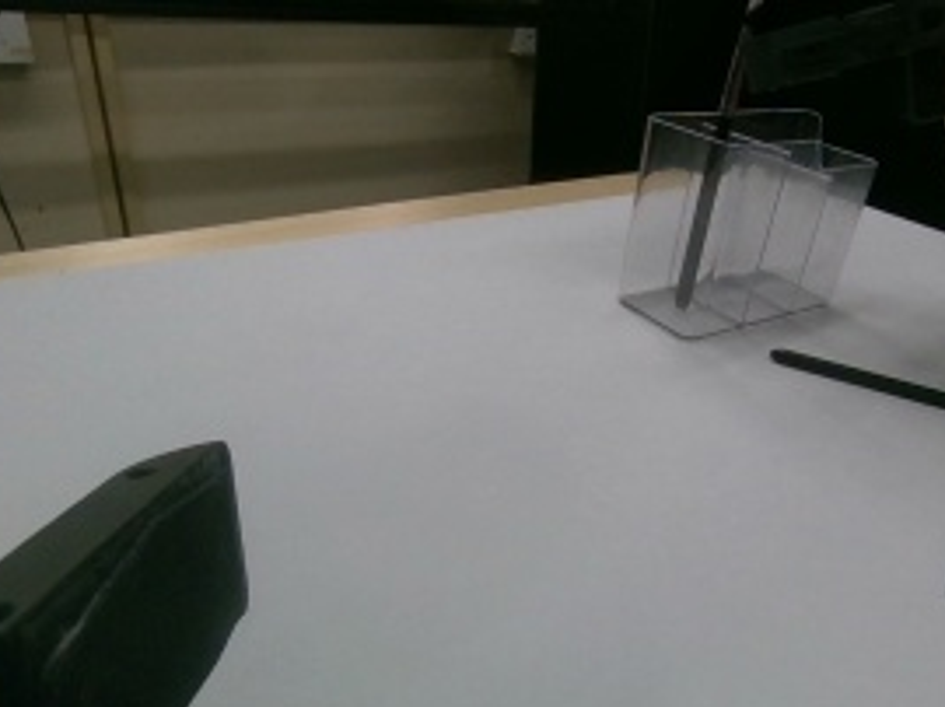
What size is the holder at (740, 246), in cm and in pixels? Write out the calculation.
Real span: about 12.8 cm
Edge pixels: (728, 331), (766, 111)
Span in the image = sqrt((766 - 728)^2 + (331 - 111)^2) = 223 px
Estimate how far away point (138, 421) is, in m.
0.287
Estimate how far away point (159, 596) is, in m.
0.073
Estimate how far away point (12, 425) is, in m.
0.277
